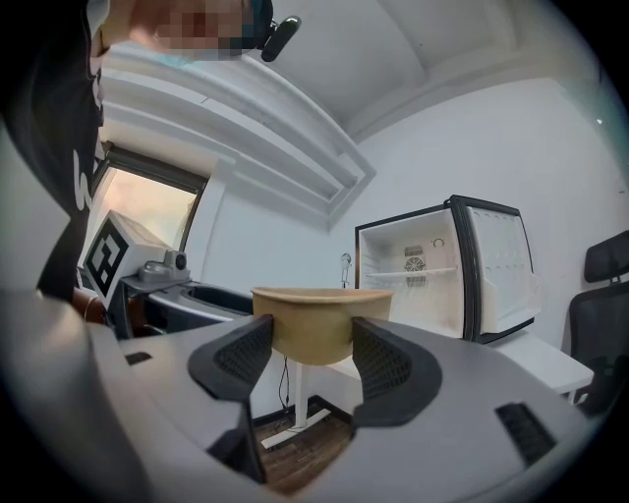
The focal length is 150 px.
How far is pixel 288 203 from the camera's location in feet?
3.551

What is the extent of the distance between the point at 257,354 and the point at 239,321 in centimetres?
2.2

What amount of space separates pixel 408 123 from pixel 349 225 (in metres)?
1.057

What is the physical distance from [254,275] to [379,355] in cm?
86.5

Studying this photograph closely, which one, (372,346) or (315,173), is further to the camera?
(315,173)

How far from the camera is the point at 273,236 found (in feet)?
3.137

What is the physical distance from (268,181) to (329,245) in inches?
27.88

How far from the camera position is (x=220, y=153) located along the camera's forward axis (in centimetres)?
73.4

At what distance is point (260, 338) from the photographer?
3.00 inches

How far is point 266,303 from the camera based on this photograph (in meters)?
0.099

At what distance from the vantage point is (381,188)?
1.014 m

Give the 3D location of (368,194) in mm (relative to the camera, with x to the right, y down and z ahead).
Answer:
(411, -424, 1102)

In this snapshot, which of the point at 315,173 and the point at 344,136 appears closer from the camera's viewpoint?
the point at 344,136

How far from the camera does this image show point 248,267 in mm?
807

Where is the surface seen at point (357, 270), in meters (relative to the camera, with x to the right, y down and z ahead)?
(0.176, 0.099, 0.620)

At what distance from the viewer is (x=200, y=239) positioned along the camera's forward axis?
0.633m

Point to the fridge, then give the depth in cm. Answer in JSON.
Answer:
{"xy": [432, 271], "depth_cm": 44.0}

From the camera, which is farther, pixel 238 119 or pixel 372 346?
pixel 238 119

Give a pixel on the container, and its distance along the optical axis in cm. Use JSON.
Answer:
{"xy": [319, 319], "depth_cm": 8.5}
